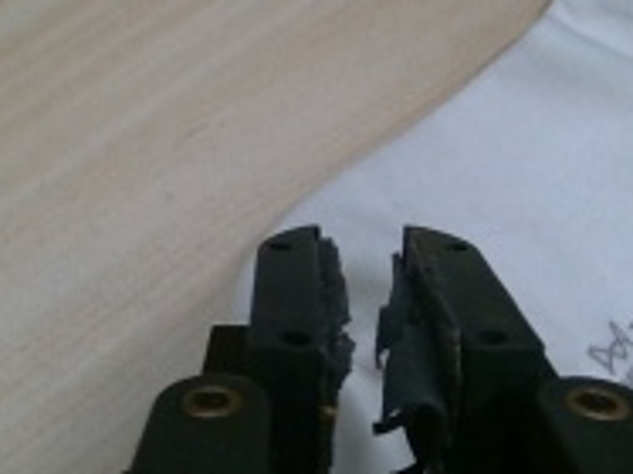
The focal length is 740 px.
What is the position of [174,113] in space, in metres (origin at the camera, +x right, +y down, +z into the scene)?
(-0.031, -0.026, 0.157)

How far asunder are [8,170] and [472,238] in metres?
0.095

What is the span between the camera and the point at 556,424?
69 millimetres

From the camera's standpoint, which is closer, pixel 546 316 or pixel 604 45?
pixel 546 316

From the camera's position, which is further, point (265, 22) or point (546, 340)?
point (265, 22)

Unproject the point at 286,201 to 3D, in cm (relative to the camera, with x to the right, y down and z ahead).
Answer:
(-0.6, -0.7, 15.0)

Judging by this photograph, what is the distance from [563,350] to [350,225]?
4.7 cm

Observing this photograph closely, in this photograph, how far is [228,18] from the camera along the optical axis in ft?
0.563

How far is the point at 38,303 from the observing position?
5.29 inches

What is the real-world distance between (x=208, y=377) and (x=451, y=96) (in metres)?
0.111

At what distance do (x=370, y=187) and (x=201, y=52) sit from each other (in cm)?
5.1

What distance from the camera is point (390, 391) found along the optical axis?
8.7 centimetres

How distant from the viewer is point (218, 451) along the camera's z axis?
6.5 centimetres

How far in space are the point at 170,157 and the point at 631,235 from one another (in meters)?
0.097

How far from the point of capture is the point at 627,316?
0.146 metres

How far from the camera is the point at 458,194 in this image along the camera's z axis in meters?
0.154

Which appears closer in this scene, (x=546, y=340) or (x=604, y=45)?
(x=546, y=340)

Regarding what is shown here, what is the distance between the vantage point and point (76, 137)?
5.98 inches

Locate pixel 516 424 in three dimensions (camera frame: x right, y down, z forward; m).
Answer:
(0.021, 0.020, 0.078)

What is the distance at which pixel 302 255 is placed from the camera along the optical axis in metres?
0.098

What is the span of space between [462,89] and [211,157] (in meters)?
0.060
